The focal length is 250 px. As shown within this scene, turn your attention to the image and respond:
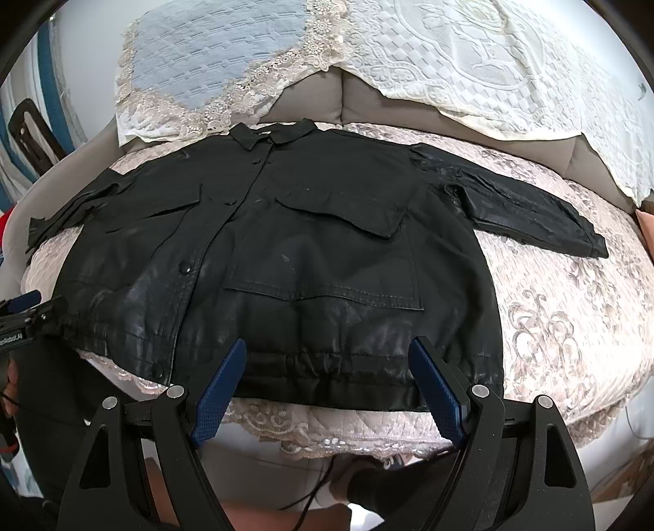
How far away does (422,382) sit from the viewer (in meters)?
0.091

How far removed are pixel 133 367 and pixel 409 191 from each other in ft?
1.174

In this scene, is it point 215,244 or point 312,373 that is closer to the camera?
point 312,373

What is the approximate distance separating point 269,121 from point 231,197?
352mm

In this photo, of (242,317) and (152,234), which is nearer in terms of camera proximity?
(242,317)

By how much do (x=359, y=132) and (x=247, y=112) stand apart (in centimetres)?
27.3

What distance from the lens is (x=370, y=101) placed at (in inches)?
18.71

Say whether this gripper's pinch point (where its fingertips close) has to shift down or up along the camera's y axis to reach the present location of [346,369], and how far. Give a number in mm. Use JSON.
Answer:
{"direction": "down", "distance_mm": 25}

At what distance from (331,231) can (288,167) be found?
177 millimetres

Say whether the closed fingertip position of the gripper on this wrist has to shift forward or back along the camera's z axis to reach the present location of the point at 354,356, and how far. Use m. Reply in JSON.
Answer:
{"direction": "forward", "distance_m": 0.028}

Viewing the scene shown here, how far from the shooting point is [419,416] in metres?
0.153

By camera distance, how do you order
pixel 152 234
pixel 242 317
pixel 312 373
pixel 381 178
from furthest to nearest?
pixel 381 178 > pixel 152 234 > pixel 242 317 > pixel 312 373

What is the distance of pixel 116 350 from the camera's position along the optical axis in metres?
0.164

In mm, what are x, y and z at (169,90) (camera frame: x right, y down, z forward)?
(-433, -511, 455)

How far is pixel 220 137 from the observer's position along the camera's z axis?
44.9cm

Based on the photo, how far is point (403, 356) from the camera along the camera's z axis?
156 millimetres

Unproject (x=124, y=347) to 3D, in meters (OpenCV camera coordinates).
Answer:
(-0.180, 0.066, 0.165)

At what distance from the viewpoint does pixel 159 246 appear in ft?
0.774

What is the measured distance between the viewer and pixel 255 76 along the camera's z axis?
43.3 centimetres

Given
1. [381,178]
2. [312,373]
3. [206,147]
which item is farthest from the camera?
[206,147]

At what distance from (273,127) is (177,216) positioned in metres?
0.328

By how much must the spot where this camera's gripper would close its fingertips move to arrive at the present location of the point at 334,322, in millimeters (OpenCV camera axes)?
(5, -4, 39)

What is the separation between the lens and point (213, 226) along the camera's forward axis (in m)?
0.253

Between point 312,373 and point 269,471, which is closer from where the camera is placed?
point 312,373

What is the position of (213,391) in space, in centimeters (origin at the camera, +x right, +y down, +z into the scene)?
(-3.9, 4.1, 7.5)

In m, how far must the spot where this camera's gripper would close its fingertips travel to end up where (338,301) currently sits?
0.051

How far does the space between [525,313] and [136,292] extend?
14.54 inches
